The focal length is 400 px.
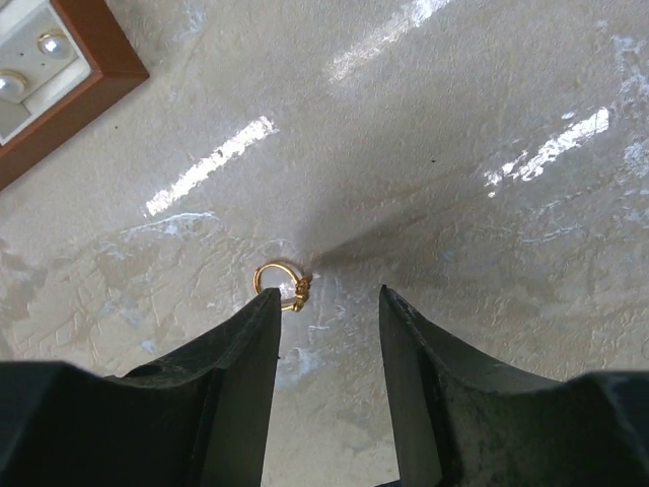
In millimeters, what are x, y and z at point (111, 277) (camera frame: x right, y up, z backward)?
(-105, -13, -188)

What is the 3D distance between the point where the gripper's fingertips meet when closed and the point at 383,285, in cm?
2.1

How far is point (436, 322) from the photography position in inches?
6.31

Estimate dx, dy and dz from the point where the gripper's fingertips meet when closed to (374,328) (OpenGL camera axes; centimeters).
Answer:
(1.9, -1.5, -1.8)

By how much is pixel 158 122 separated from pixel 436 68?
105 mm

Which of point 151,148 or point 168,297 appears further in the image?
point 168,297

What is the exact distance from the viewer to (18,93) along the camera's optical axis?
0.488 ft

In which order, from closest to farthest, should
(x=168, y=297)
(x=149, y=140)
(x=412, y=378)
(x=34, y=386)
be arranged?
(x=34, y=386), (x=412, y=378), (x=149, y=140), (x=168, y=297)

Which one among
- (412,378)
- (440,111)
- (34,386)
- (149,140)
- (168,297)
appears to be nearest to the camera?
(34,386)

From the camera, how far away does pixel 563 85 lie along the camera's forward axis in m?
0.12

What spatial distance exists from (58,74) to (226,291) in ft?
0.35

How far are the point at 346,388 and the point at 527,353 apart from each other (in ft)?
0.26

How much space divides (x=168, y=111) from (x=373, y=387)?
0.14m

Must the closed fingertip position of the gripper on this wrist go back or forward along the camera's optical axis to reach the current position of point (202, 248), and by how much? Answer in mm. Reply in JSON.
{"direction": "forward", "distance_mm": 22}

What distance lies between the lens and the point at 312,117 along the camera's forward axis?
0.463ft

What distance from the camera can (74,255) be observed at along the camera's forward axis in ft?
0.62

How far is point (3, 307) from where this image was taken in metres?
0.21

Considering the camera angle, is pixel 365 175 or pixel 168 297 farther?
pixel 168 297

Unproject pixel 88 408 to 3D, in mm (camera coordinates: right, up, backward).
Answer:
(-24, -15, -38)

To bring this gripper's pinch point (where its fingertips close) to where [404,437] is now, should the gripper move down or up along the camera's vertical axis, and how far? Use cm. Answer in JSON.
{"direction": "down", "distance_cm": 2.9}

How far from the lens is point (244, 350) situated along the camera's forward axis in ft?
0.29

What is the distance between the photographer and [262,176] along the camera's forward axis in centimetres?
15.3

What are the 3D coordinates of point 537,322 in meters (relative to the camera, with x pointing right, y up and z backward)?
(0.078, -0.028, -0.151)

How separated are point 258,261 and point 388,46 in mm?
95

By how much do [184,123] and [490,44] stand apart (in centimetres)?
11.1

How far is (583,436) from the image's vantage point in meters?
0.03
